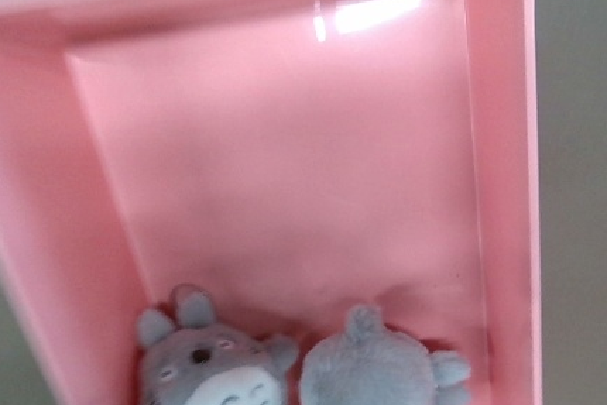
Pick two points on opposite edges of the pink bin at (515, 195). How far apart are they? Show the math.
Physical size ≈ 24.6 cm
Edges: (8, 292), (538, 236)
Size in pixels = sqrt((538 - 8)^2 + (292 - 236)^2) = 533 px
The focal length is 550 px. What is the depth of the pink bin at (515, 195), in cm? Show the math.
Distance from the camera = focal length * physical size / size in pixels = 550 * 24.6 / 533 = 25.4 cm
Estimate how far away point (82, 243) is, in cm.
30.0
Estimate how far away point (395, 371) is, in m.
0.321
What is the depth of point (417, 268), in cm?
35.4
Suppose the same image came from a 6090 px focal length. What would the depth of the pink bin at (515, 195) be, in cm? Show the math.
Distance from the camera = focal length * physical size / size in pixels = 6090 * 24.6 / 533 = 281.1 cm
